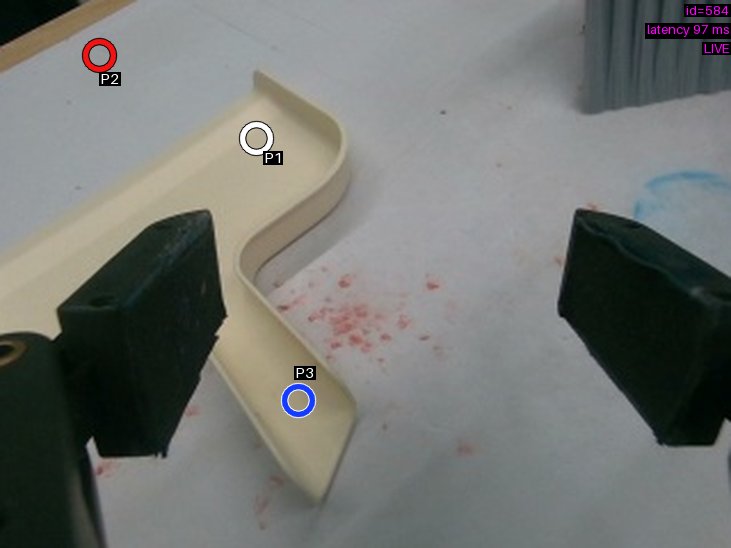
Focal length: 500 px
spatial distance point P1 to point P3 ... 5.5 in
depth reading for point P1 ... 9.6 in
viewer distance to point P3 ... 6.4 in
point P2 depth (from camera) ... 12.8 in
